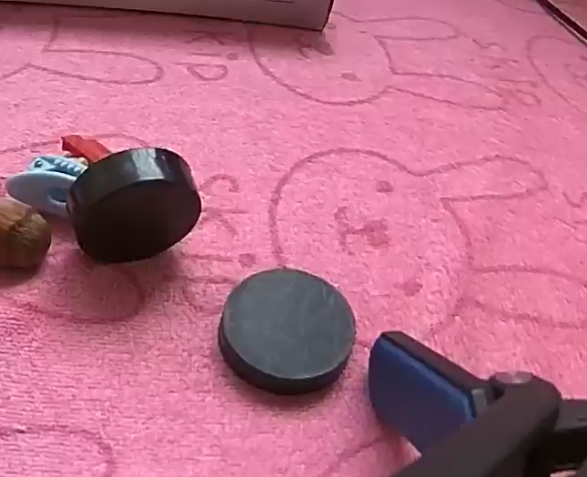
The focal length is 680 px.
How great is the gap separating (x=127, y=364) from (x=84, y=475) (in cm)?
3.1

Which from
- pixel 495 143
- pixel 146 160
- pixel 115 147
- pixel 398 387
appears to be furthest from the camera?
pixel 495 143

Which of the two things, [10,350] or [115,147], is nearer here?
[10,350]

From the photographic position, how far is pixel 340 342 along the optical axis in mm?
165

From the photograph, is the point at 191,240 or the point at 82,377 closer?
the point at 82,377

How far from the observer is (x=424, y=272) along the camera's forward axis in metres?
0.196

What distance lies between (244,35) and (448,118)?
91 mm

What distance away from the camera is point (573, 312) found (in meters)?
0.194

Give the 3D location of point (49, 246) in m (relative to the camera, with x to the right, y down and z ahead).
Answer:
(-0.064, 0.003, 0.172)

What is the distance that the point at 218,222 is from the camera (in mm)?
197

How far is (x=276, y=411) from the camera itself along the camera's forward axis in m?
0.157

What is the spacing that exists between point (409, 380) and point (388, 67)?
0.578 feet

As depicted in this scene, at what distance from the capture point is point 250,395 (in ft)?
0.521

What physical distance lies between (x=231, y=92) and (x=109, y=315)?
109mm

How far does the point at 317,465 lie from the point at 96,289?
0.238 feet

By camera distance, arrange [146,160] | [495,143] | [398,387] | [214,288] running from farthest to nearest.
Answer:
[495,143] → [214,288] → [146,160] → [398,387]

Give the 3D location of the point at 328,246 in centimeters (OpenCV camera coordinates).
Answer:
(1.0, 0.2, 19.7)

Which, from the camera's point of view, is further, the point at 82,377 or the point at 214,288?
the point at 214,288

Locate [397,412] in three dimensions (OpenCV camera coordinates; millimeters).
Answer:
(23, 36, 139)

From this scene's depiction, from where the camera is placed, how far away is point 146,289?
6.90 inches

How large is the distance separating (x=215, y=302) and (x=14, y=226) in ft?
0.183

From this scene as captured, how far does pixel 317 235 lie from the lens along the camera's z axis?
0.656ft

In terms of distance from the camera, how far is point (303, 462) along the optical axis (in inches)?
5.85
